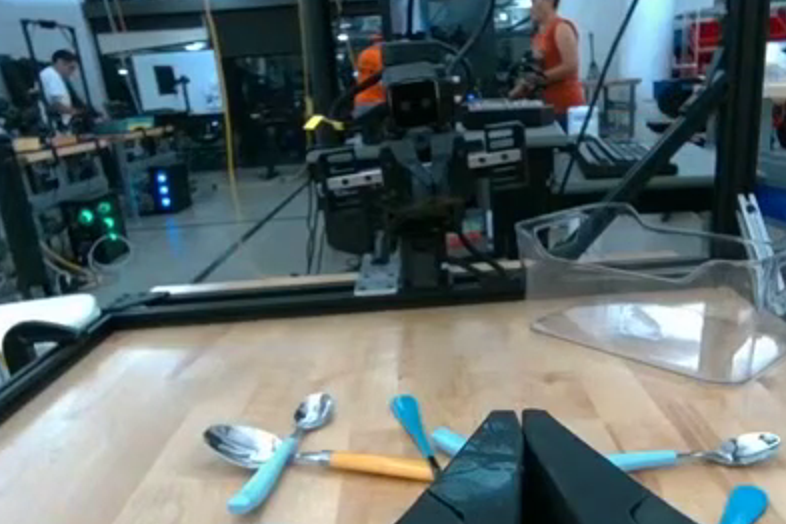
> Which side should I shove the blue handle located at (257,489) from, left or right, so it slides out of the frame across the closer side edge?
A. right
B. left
A. right
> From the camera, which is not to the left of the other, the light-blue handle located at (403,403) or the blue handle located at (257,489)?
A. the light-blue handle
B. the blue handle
A. the light-blue handle
